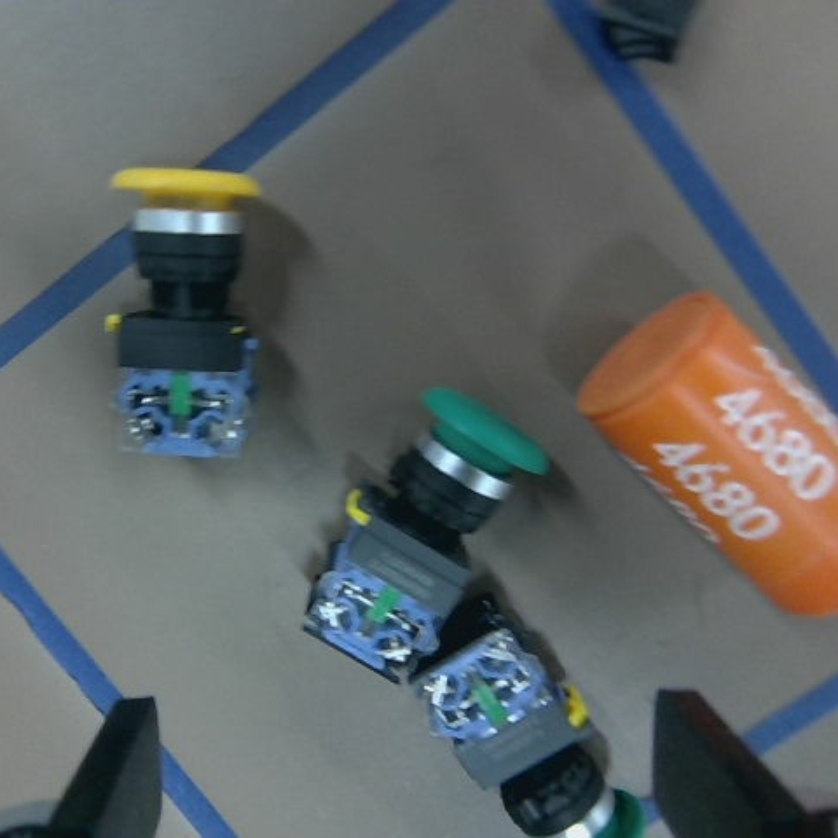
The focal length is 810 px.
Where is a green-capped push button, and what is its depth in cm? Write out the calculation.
Pixel: (473, 432)
Opposite edges: (422, 396), (531, 472)
Apparent size = √((531 − 422)² + (472 − 396)²) = 133 px
Real size ≈ 3.5 cm
Depth = focal length × real size ÷ apparent size = 810 × 3.5 ÷ 133 = 21.3 cm
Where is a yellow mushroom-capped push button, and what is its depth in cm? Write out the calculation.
Pixel: (163, 187)
Opposite edges: (112, 185), (258, 191)
Apparent size = √((258 − 112)² + (191 − 185)²) = 146 px
Real size ≈ 3.9 cm
Depth = focal length × real size ÷ apparent size = 810 × 3.9 ÷ 146 = 21.6 cm
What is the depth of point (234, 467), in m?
0.249
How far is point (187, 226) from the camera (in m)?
0.206
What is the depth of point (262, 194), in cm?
23.6
